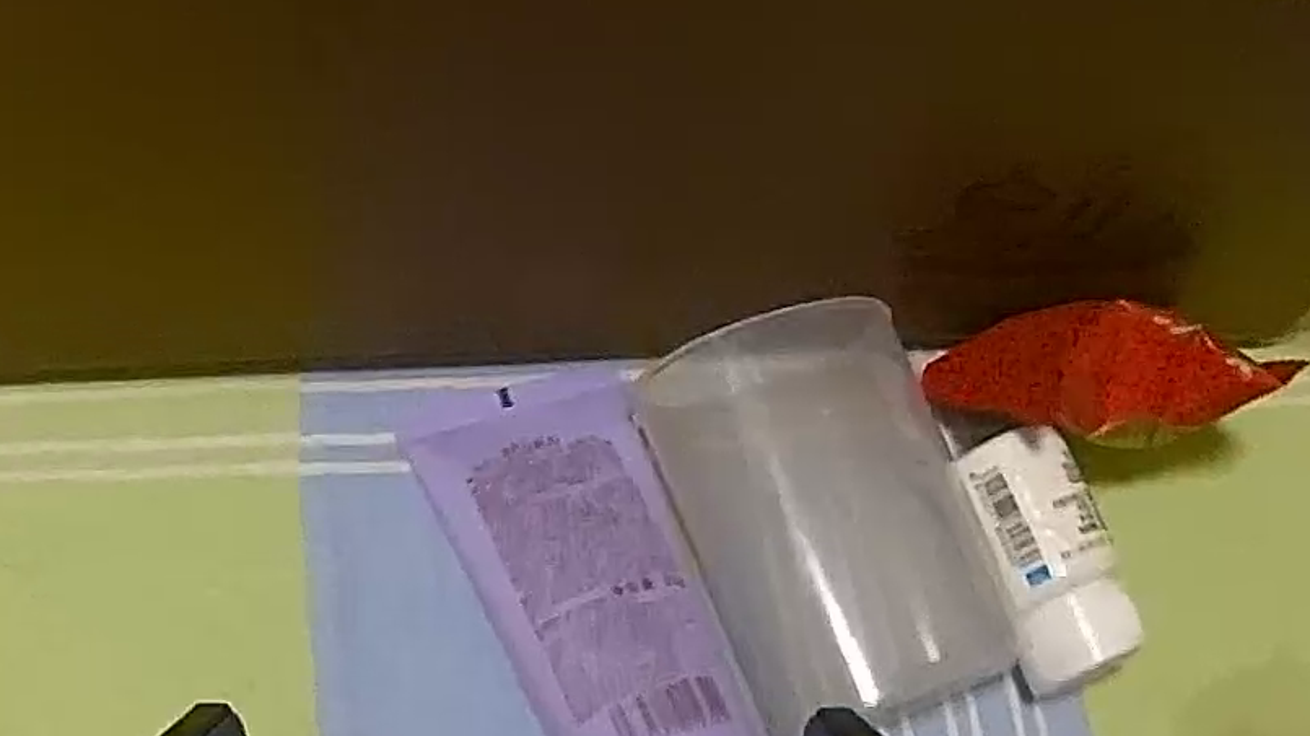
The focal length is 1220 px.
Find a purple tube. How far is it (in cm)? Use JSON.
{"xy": [544, 490], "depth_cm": 21.2}
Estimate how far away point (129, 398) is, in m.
0.224
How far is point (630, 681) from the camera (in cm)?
18.7
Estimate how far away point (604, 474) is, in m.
0.214
